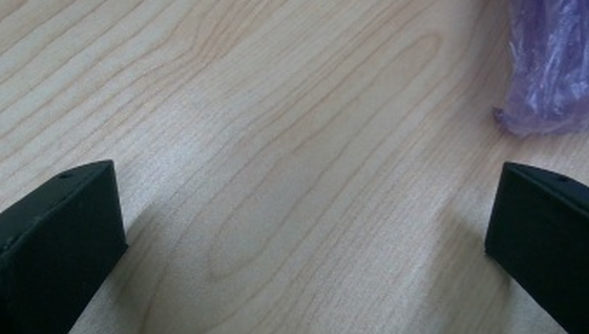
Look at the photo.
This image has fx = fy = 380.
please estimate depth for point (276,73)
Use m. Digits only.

0.119

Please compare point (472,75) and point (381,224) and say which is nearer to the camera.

point (381,224)

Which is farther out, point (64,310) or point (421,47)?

point (421,47)

